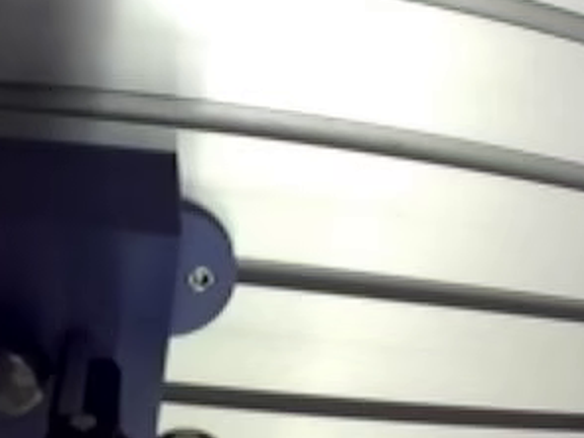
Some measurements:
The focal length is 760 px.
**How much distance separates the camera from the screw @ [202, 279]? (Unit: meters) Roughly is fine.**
0.24m from the camera.

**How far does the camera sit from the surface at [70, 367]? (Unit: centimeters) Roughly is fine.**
Somewhere near 15cm.

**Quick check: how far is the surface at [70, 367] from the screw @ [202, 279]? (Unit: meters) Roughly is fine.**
Best guess: 0.09m.

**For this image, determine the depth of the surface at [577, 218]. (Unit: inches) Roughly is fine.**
Around 10in.

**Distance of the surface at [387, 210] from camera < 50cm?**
Yes

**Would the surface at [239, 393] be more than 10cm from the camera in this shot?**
Yes

